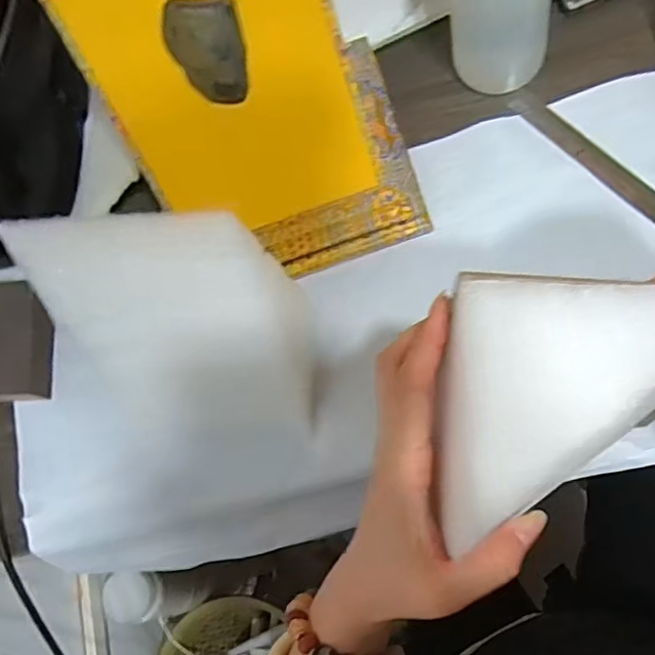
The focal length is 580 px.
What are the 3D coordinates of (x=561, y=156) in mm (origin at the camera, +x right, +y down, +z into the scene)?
(193, -130, 479)

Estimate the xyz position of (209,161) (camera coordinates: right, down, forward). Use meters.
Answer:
(-0.074, -0.106, 0.458)

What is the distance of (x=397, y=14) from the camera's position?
0.56 meters

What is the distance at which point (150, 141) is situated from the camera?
45.1cm

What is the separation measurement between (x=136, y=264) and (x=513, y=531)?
0.905ft

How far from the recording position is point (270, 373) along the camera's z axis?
428 mm

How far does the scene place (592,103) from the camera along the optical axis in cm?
49.1

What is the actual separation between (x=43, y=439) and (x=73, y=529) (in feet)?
0.27

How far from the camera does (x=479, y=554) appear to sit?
232 millimetres

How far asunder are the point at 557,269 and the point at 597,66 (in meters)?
0.17

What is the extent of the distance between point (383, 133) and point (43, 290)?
0.884 ft

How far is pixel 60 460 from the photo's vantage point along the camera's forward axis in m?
0.53

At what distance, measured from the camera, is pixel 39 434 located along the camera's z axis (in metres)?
0.54

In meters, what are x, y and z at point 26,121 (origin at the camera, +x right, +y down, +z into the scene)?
(-0.238, -0.155, 0.577)

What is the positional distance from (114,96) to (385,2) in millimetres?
266

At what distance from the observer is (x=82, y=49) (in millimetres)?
425

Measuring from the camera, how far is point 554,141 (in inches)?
19.20
